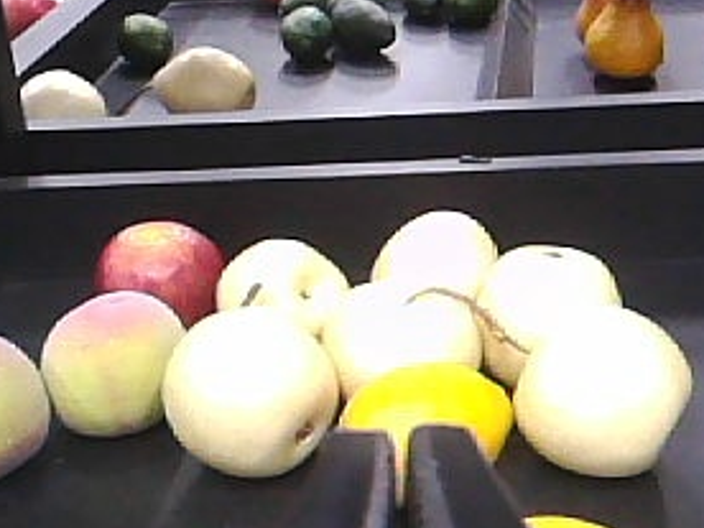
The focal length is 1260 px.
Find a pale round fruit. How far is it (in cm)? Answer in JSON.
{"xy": [603, 391], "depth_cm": 57.5}
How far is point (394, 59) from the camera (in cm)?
130.5
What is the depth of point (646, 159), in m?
0.810
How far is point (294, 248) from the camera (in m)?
0.711
